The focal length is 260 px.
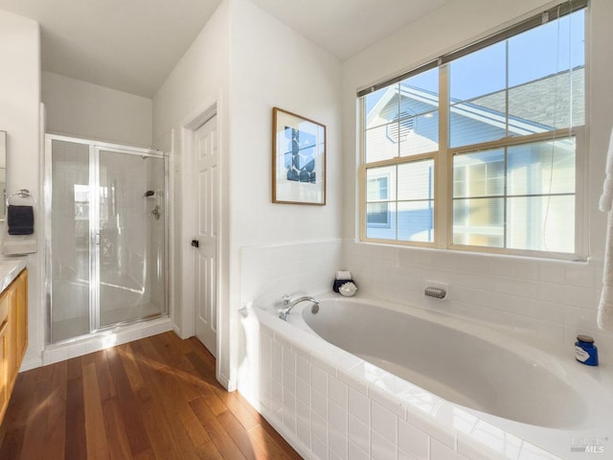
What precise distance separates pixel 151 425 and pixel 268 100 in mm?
2091

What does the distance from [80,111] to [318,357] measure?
3.51 metres

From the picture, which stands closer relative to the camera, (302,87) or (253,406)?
(253,406)

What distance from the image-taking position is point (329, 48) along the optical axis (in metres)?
2.22

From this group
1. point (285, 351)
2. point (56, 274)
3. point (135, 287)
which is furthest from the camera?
point (135, 287)

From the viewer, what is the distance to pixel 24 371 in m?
1.87

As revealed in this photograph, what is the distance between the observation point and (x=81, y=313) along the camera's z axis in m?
2.47

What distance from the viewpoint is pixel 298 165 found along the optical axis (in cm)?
203

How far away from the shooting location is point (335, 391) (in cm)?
106

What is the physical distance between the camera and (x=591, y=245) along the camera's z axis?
4.29ft

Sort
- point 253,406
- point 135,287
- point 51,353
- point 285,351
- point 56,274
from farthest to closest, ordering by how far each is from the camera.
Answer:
point 135,287, point 56,274, point 51,353, point 253,406, point 285,351

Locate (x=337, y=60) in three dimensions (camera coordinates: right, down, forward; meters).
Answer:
(0.28, -1.53, 2.37)

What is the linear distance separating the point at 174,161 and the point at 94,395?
193cm

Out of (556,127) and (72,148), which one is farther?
(72,148)

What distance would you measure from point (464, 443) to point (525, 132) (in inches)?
65.3

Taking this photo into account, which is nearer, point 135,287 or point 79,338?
point 79,338

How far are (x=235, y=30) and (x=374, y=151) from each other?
1353 millimetres

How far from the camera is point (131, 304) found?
9.02 ft

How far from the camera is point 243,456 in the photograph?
1.24 meters

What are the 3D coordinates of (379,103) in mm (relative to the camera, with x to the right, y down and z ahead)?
(630, -1092, 2248)

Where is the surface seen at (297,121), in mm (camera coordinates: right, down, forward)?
(-70, -838, 2014)

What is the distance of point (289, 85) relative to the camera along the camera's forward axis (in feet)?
6.51

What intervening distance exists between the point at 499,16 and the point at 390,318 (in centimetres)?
201
